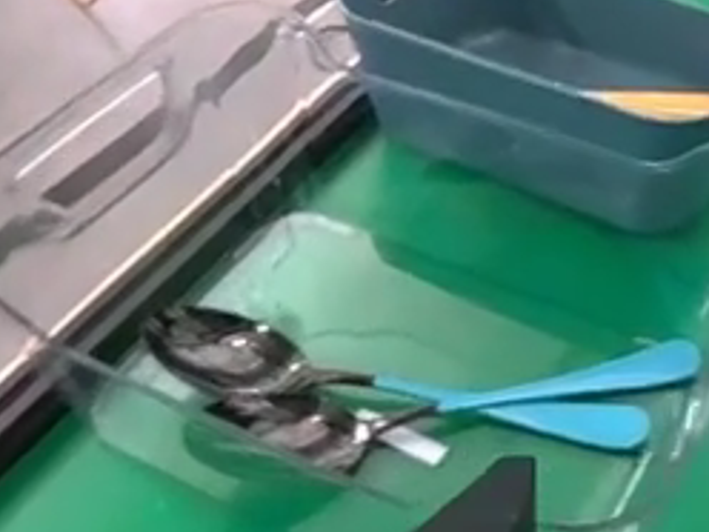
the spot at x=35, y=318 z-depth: 39.3 centimeters.
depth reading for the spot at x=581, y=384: 36.3 centimeters.
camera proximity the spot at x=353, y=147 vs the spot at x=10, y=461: The spot at x=10, y=461.
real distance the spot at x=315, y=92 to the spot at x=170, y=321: 17.5 centimeters.
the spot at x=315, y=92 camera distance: 50.7 centimeters.
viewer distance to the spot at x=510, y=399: 36.1 centimeters.
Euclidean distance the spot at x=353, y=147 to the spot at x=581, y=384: 19.5 centimeters.
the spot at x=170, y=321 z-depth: 38.3 centimeters.
